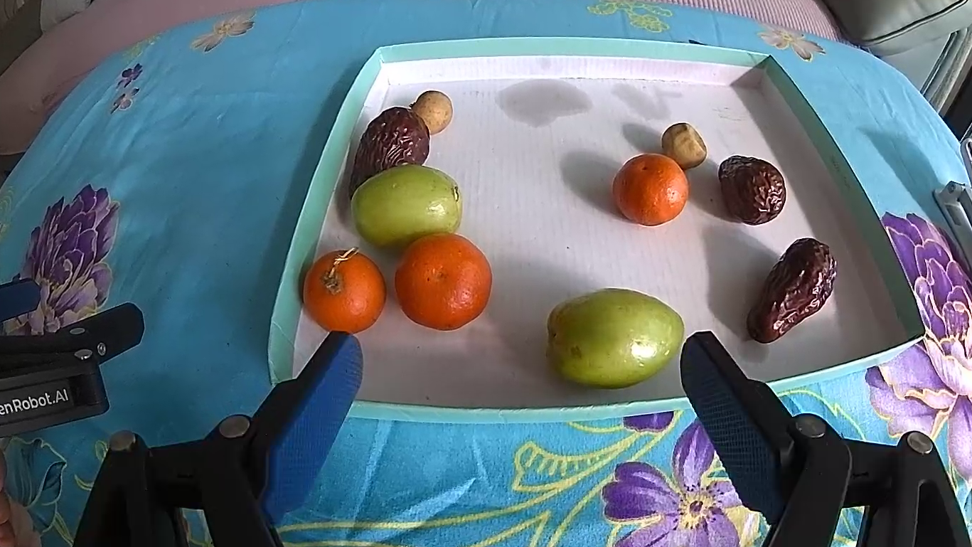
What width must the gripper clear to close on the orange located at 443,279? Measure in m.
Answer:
0.038
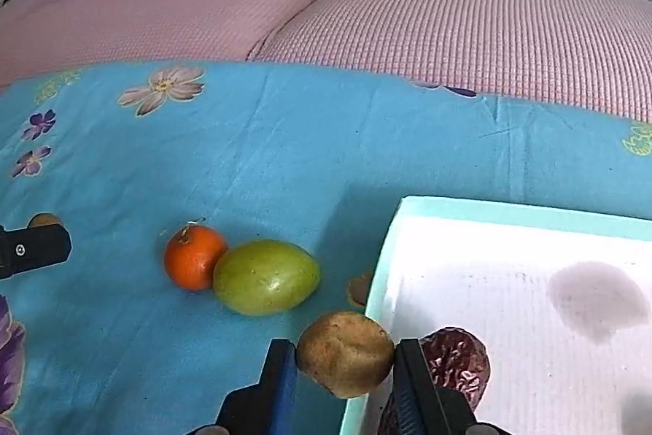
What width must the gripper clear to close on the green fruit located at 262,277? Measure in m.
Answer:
0.036
